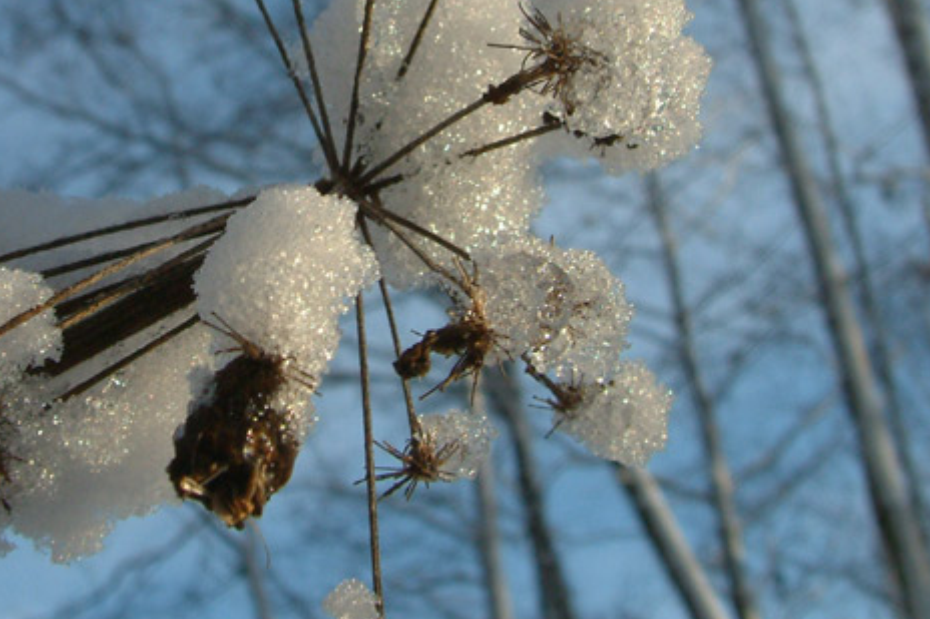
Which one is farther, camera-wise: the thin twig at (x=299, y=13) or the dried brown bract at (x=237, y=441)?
the thin twig
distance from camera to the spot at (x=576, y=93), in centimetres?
about 19.8 centimetres
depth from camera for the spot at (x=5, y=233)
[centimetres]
about 21.4 centimetres
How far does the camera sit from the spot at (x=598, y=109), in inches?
about 7.8 inches
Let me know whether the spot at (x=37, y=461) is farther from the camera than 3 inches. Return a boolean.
true
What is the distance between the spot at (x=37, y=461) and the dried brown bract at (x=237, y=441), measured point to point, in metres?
about 0.044 metres
